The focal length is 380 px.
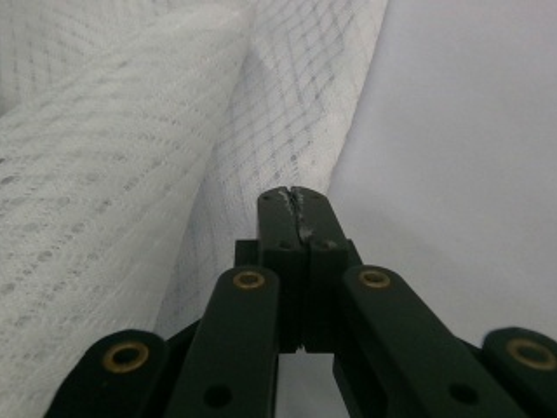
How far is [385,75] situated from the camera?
134 mm

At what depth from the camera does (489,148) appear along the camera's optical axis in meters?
0.119

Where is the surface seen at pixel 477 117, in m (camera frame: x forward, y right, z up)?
(0.123, 0.064, 0.029)

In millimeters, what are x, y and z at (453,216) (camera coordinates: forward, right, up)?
(112, 51, -2)

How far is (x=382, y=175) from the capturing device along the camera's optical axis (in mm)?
120

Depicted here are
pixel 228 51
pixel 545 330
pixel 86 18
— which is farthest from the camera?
pixel 86 18

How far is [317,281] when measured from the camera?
0.077m

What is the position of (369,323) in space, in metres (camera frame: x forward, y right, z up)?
(0.061, 0.015, -0.018)

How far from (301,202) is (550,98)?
91 mm

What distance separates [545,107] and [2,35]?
8.86 inches

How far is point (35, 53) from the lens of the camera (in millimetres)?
166

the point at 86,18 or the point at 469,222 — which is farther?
the point at 86,18

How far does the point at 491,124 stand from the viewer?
0.121 meters

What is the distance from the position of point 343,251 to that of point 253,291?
0.020 metres

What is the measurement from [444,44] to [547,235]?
7.4 cm

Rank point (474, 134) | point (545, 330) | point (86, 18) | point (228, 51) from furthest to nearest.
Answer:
point (86, 18)
point (228, 51)
point (474, 134)
point (545, 330)

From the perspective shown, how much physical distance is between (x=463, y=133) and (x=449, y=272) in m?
0.046

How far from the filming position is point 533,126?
11.9 centimetres

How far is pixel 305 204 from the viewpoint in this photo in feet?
0.309

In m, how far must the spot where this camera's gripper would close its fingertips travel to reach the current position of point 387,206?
0.029

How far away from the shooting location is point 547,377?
0.055 meters

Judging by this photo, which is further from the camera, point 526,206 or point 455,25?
point 455,25

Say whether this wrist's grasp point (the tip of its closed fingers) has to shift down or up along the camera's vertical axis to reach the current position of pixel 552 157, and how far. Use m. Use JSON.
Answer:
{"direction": "up", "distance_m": 0.022}

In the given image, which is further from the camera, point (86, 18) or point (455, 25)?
point (86, 18)

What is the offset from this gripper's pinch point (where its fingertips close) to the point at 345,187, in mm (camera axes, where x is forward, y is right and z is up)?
(8, 16, 13)

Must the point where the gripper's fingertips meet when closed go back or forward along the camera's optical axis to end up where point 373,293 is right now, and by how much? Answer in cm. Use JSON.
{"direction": "back", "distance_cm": 4.4}
